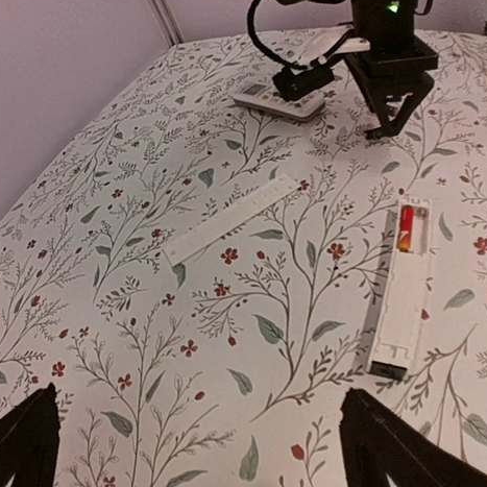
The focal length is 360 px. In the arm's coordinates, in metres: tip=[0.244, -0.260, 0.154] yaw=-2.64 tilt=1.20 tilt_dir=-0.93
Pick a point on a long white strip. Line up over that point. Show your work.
Long white strip: pixel (212, 230)
Going straight down, the gripper lands at: (277, 455)
Error right in the picture ≈ -0.041 m
Error up in the picture ≈ 0.211 m
Picture right, in the arm's axes = (cos(yaw), sin(yaw)) = (cos(-2.64), sin(-2.64)) = (-0.877, -0.481)
Picture up, in the arm's axes = (-sin(yaw), cos(yaw)) = (0.481, -0.877)
Move = error right · picture right + error up · picture up = -0.041 · (-0.877, -0.481) + 0.211 · (0.481, -0.877) = (0.137, -0.165) m
Target = tip + move = (0.244, -0.260) + (0.137, -0.165) = (0.381, -0.425) m
Distance to move = √(0.137² + (-0.165)²) = 0.214 m
Lined up already (within 0.02 m)? 0.214 ≥ 0.02, so no
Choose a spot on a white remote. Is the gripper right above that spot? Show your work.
White remote: pixel (256, 95)
Going straight down, the gripper lands at: (277, 455)
Error right in the picture ≈ 0.035 m (measured parallel to the ground, though from here the point appears left of the landing spot)
Error up in the picture ≈ 0.410 m
Picture right, in the arm's axes = (cos(yaw), sin(yaw)) = (cos(-2.64), sin(-2.64)) = (-0.877, -0.481)
Picture up, in the arm's axes = (-sin(yaw), cos(yaw)) = (0.481, -0.877)
Move = error right · picture right + error up · picture up = 0.035 · (-0.877, -0.481) + 0.410 · (0.481, -0.877) = (0.167, -0.376) m
Target = tip + move = (0.244, -0.260) + (0.167, -0.376) = (0.411, -0.636) m
Distance to move = √(0.167² + (-0.376)²) = 0.411 m
Lined up (within 0.02 m)? 0.411 ≥ 0.02, so no
